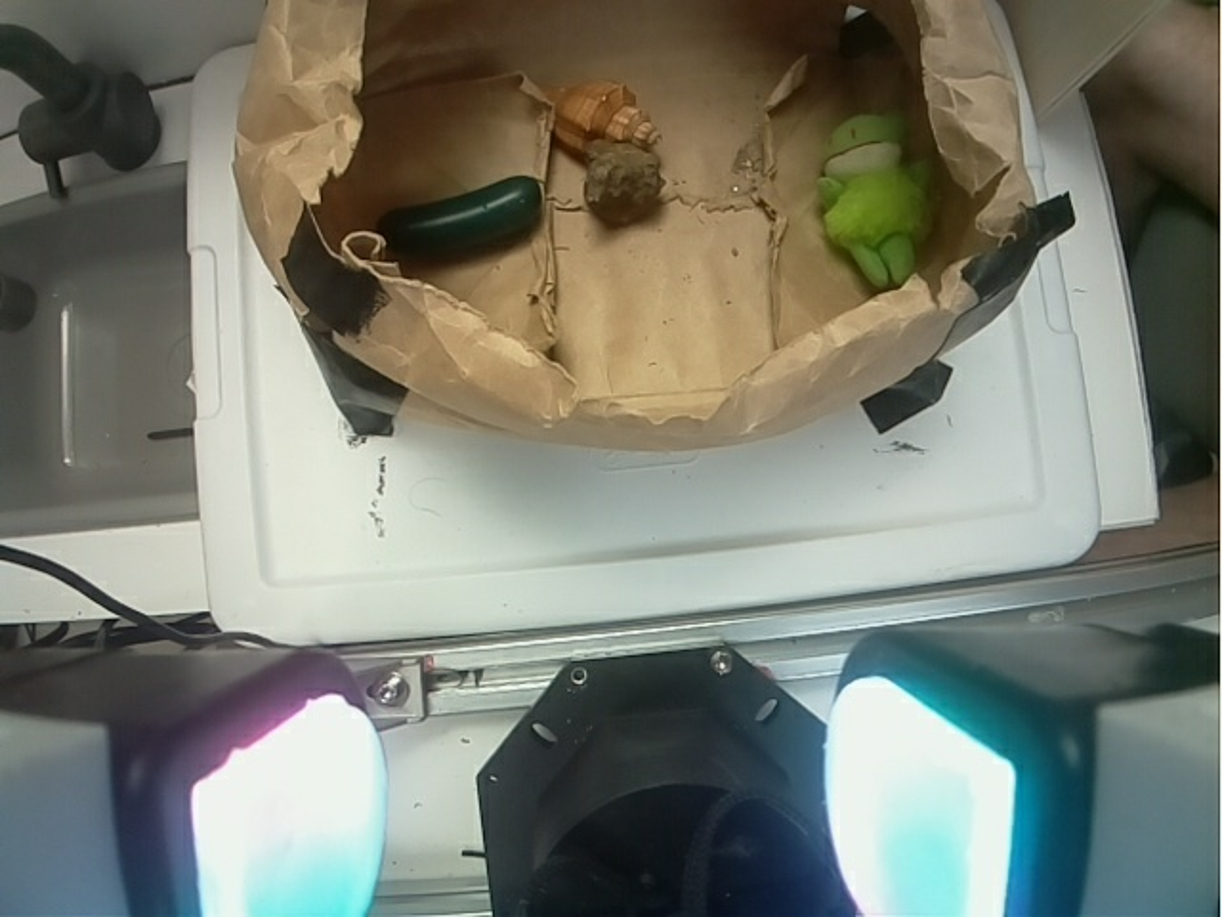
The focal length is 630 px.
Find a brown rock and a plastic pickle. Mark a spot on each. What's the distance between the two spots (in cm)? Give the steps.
Brown rock: pixel (621, 182), depth ≈ 26.4 cm
Plastic pickle: pixel (463, 214), depth ≈ 26.9 cm
Gap across the image ≈ 6.9 cm
Depth gap = 26.9 - 26.4 = 0.5 cm
Total distance = sqrt(gap across the image^2 + depth gap^2) = sqrt(6.9^2 + 0.5^2) = 6.9 cm
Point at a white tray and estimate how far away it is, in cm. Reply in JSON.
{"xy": [629, 518], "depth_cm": 28.3}
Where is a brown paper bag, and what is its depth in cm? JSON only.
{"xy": [478, 363], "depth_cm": 16.5}
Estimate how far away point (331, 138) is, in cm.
17.9
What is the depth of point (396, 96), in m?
0.29
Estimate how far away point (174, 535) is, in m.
0.29
